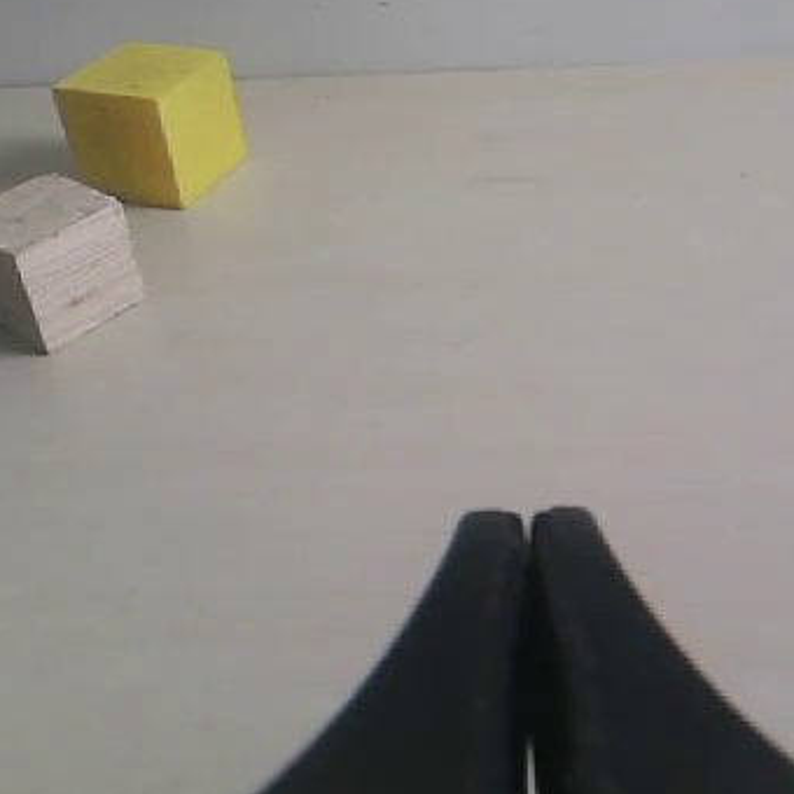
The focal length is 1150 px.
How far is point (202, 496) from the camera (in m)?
0.398
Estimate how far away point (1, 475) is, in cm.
41.4
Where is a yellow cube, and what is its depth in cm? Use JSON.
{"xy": [150, 115], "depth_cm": 54.4}
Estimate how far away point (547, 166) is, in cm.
58.4
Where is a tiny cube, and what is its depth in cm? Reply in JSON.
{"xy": [45, 248], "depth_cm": 45.7}
